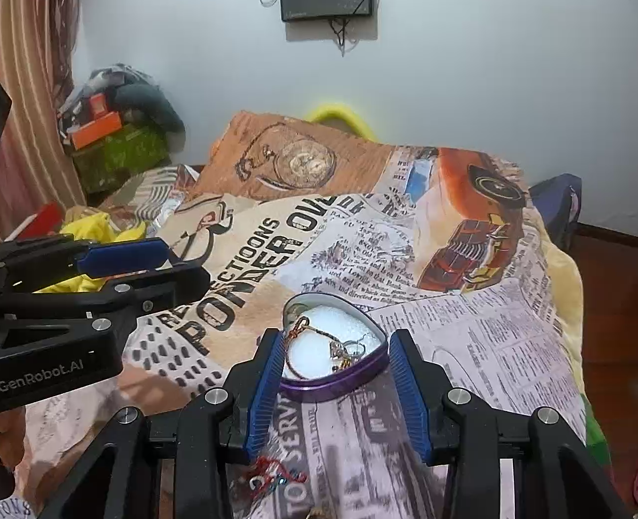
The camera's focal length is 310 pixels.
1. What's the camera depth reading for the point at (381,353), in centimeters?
24.0
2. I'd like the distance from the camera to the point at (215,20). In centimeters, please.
111.7
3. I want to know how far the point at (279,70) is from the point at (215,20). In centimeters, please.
46.5
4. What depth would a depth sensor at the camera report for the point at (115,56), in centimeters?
128.0
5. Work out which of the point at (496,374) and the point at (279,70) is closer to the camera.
point at (496,374)
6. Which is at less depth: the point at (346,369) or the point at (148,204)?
point at (346,369)
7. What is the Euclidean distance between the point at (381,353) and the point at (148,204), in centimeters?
100.2
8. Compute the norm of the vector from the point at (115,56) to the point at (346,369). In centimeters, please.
215.4
